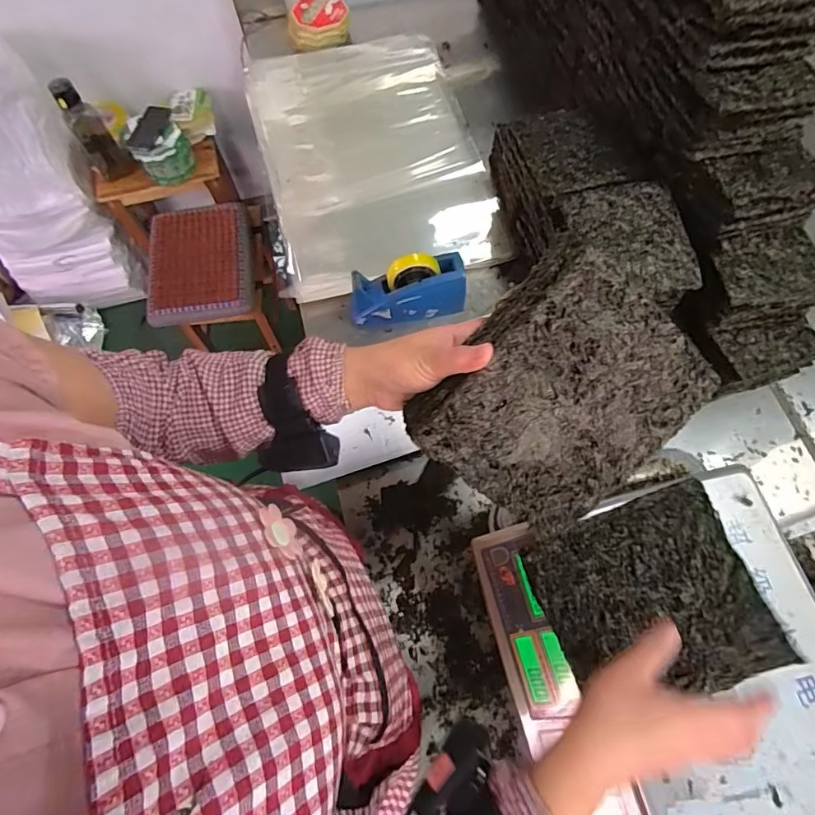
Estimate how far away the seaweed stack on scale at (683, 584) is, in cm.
46.4
